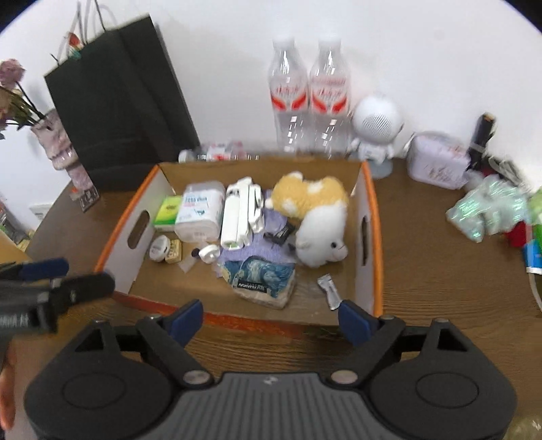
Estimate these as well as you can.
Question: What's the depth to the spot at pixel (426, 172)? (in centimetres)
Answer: 36.1

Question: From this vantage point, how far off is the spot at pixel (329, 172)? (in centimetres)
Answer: 33.7

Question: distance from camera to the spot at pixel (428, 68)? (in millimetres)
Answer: 268

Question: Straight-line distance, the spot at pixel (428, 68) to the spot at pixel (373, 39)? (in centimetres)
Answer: 9.9

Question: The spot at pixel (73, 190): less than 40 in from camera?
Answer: Yes.

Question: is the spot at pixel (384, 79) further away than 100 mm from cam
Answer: Yes.

